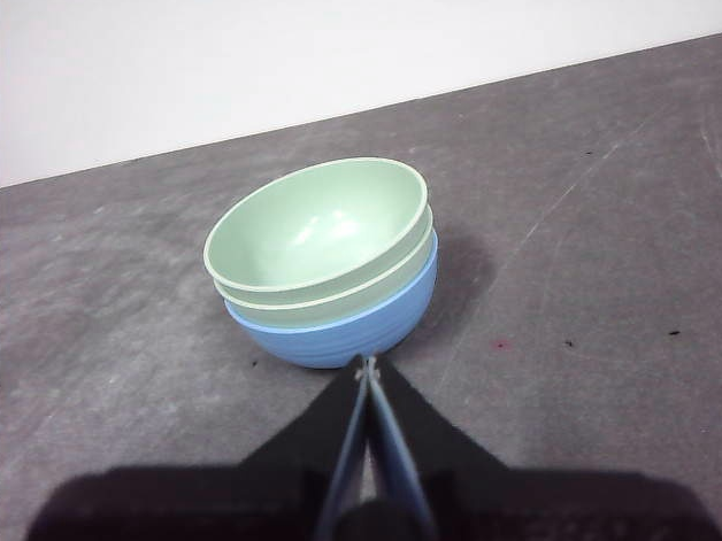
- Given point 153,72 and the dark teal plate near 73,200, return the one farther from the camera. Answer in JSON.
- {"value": null}
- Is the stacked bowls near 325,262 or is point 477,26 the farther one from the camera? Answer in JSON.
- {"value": "point 477,26"}
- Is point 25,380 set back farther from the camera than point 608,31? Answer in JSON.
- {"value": false}
